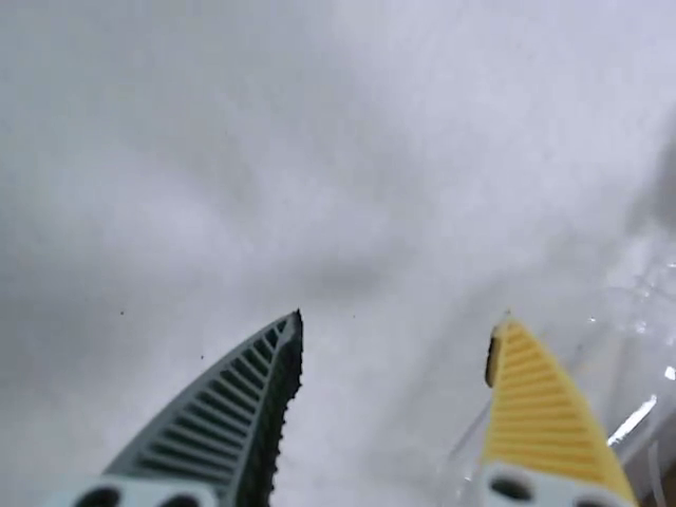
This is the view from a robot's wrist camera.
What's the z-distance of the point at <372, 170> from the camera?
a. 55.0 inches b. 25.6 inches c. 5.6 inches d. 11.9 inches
c
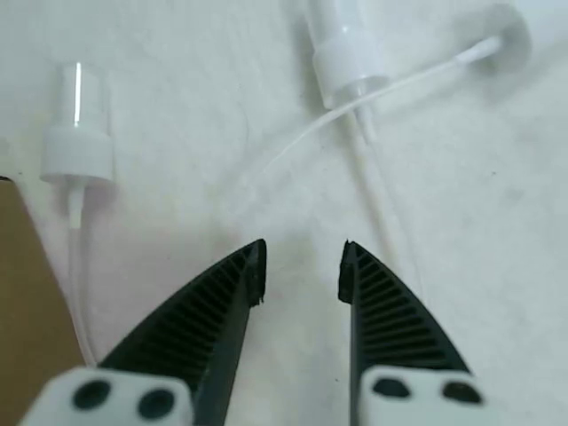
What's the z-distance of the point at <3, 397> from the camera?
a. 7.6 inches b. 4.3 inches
b
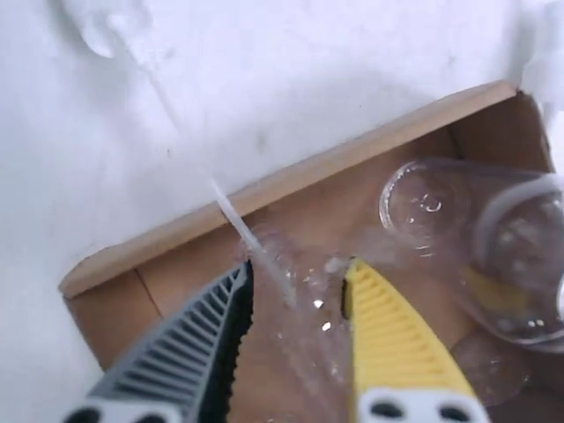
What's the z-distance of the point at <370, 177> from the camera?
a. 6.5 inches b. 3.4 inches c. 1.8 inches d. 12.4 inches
a
